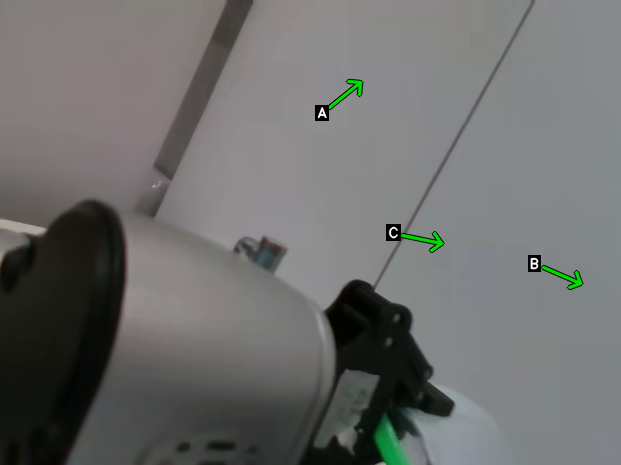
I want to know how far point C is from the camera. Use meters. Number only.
0.534
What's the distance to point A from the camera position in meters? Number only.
0.621
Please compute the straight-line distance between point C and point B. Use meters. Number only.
0.126
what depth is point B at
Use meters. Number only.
0.446
